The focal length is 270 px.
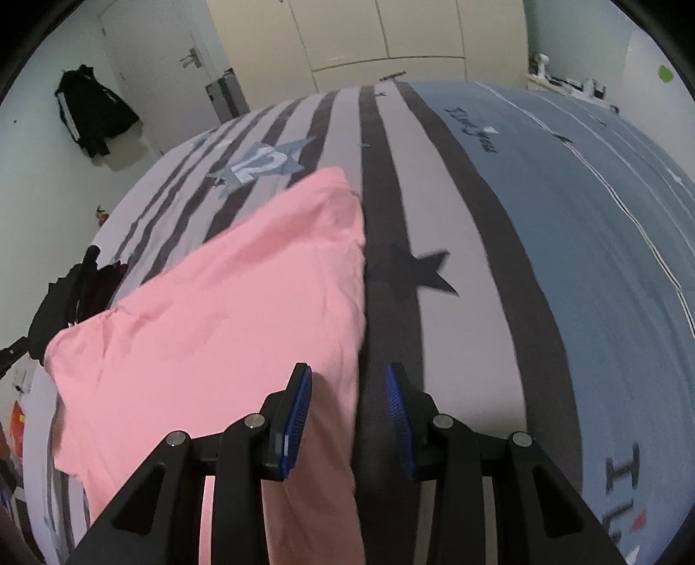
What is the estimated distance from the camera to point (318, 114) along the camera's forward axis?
48.9cm

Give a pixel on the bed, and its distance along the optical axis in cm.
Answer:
(565,261), 17.4 cm

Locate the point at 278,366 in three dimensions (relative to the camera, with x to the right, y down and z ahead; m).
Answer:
(-0.045, 0.042, 0.165)

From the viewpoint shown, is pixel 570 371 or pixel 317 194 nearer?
pixel 570 371

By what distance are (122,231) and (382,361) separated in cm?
61.7

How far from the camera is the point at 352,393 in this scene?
0.501 feet

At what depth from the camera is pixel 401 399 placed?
9.3 cm

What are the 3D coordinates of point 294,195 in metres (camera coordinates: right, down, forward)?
(-0.053, -0.104, 0.248)

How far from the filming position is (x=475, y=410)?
0.438 ft

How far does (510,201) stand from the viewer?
22.6cm

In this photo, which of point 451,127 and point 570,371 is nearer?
point 570,371

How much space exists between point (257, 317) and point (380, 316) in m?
0.090

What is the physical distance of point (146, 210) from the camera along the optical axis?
440mm

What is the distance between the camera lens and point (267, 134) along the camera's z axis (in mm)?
475

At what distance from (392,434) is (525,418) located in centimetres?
8.1

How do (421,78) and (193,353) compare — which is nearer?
(193,353)

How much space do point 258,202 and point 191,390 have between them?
0.242 m

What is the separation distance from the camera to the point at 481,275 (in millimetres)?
184
